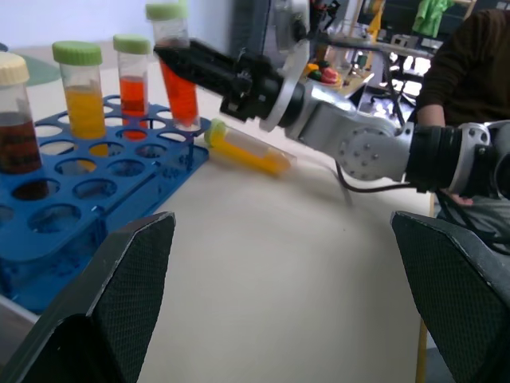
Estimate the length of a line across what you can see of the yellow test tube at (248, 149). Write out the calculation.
True size ≈ 3.6 cm
Edge pixels: (241, 164), (254, 138)
Apparent size = √((254 - 241)² + (164 - 138)²) = 29 px
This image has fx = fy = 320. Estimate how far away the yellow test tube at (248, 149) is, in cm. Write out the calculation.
Distance = focal length · true size / apparent size = 320 · 3.6 / 29 = 39.7 cm
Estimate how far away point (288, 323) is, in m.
0.21
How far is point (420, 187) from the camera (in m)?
0.31
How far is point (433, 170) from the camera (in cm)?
29.3
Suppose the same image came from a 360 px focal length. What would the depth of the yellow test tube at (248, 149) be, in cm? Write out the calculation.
Distance = focal length · true size / apparent size = 360 · 3.6 / 29 = 44.7 cm
